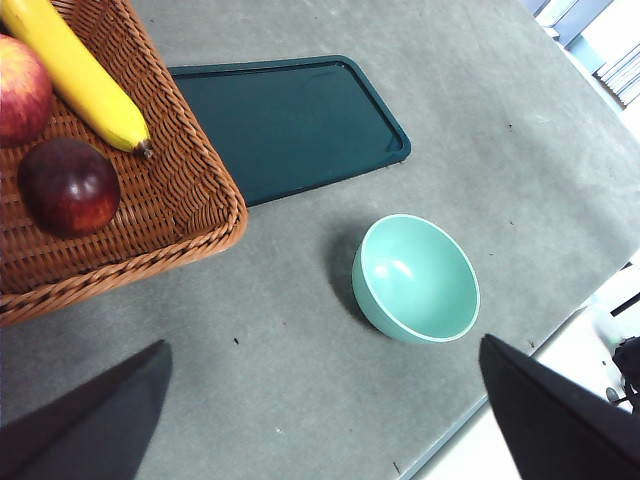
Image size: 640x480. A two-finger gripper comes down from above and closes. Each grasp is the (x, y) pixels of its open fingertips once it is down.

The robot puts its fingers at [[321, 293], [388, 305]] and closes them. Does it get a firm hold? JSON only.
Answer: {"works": true}

